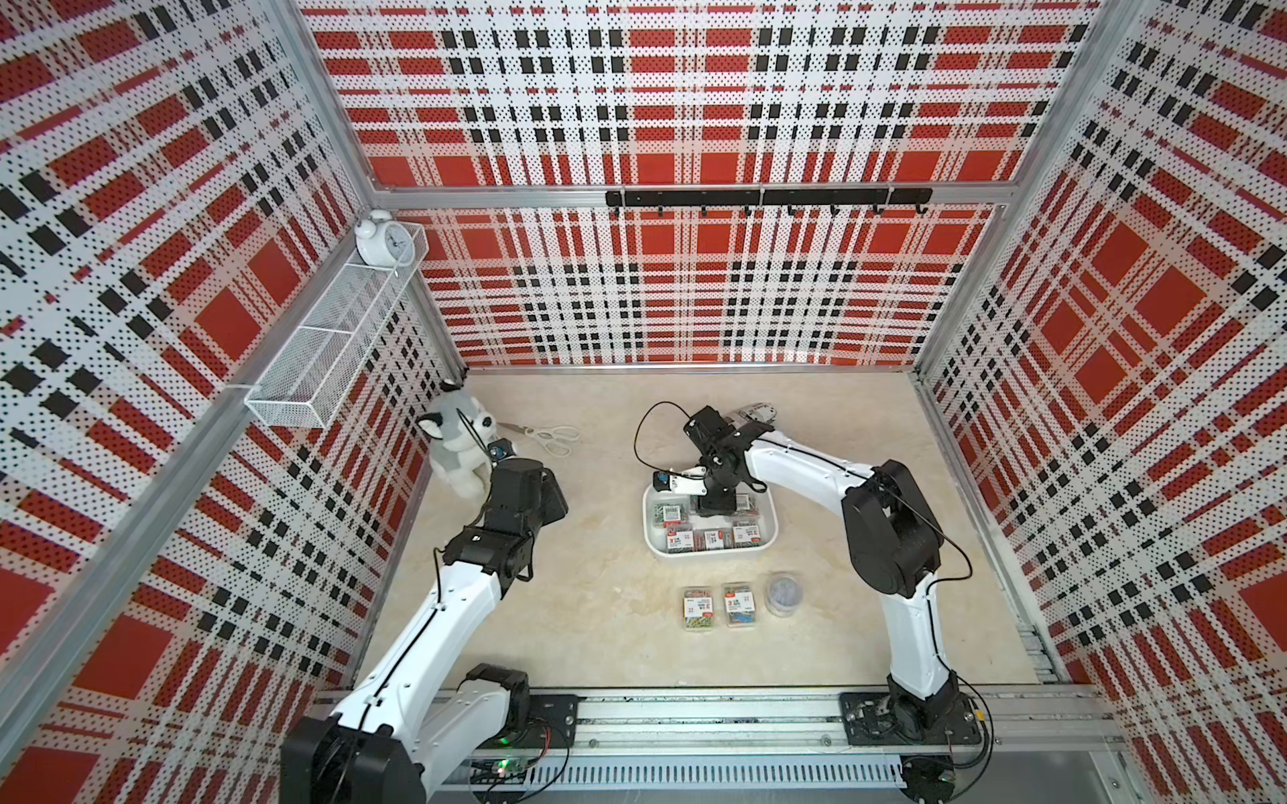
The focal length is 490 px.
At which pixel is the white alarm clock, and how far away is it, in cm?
(379, 240), 81.0 cm
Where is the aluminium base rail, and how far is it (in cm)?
(649, 718), 76.1 cm
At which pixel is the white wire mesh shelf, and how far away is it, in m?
(305, 384), 0.696 m
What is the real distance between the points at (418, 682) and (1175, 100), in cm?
112.8
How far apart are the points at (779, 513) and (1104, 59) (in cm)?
86.7
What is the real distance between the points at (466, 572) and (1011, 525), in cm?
99.8
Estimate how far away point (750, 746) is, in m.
0.737
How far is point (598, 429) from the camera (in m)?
1.125
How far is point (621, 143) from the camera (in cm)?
86.0
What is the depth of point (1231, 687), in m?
0.594
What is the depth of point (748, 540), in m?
0.915
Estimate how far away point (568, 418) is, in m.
1.159
